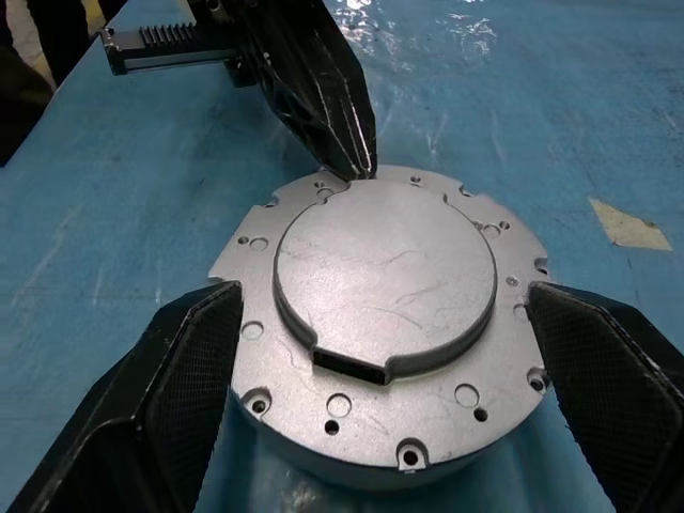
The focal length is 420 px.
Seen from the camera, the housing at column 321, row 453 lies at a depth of 0.09 meters.
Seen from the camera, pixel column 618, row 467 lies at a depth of 0.07 meters.
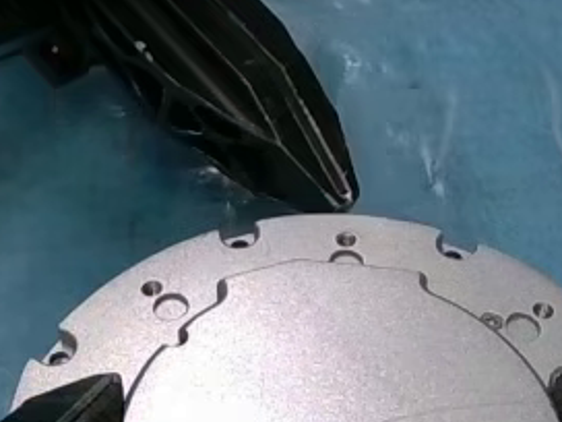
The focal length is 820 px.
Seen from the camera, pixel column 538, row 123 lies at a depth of 0.21 meters.
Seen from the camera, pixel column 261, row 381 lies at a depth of 0.10 meters.
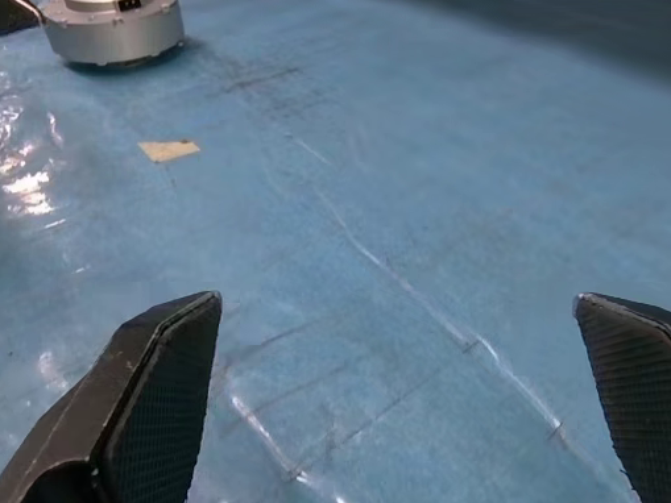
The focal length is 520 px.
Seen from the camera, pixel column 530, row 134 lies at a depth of 0.28 meters.
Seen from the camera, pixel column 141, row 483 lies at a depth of 0.07 meters.
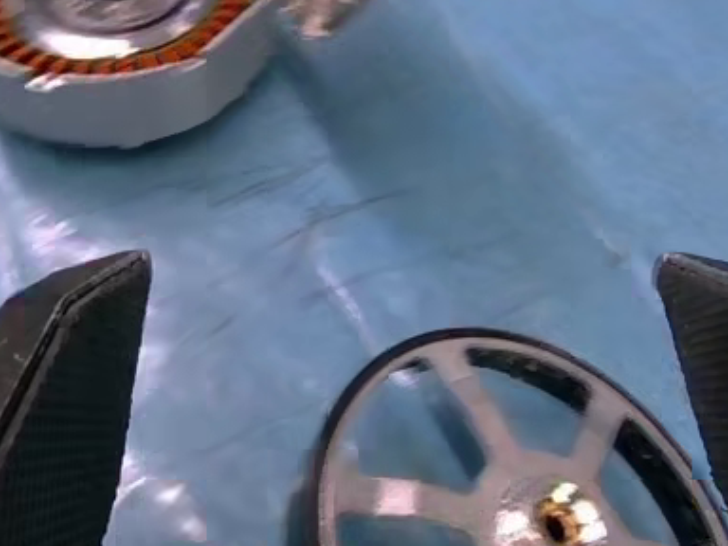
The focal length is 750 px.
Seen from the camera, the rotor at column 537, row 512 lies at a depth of 0.13 meters.
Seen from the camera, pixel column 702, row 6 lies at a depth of 0.26 meters.
